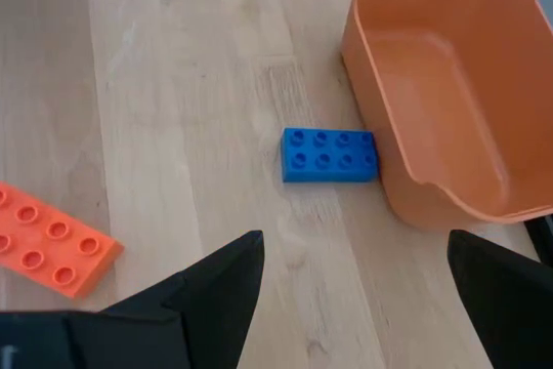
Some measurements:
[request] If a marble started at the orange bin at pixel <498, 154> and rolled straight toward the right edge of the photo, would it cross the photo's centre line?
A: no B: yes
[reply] A
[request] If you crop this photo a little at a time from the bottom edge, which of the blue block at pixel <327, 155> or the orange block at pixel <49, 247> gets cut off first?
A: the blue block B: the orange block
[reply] B
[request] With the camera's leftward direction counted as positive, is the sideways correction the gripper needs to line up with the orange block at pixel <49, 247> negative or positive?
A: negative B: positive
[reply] B
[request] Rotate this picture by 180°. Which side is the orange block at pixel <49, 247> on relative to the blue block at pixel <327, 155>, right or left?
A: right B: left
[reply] A
